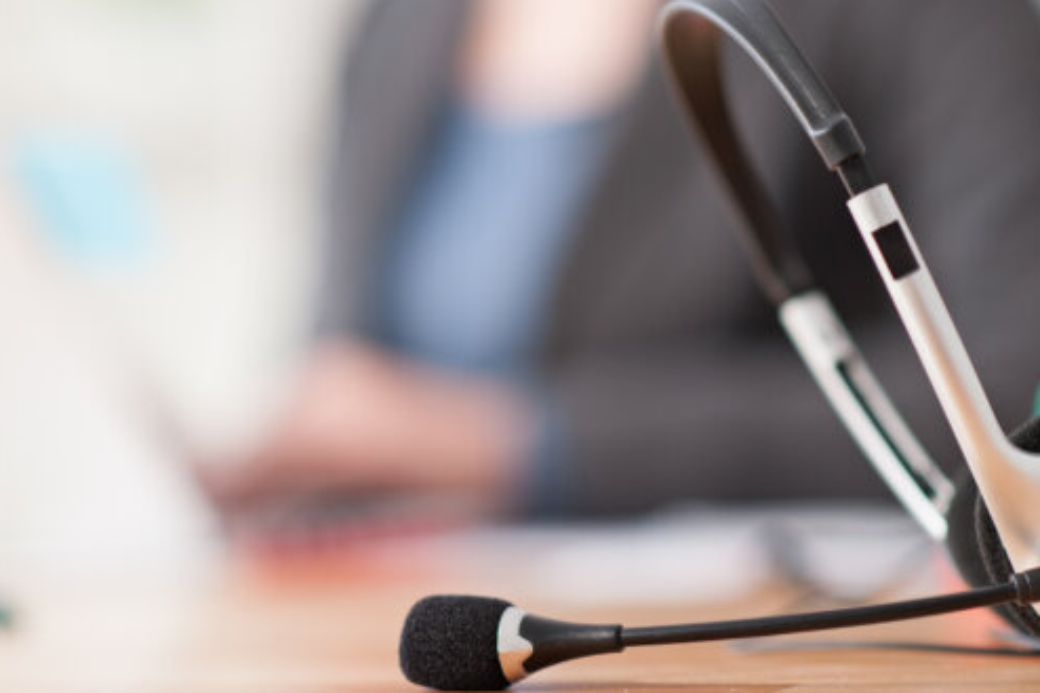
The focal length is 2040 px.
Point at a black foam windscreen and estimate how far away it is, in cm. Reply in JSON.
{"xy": [453, 643], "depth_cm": 46.3}
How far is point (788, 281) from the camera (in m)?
0.536
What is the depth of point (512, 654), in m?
0.463
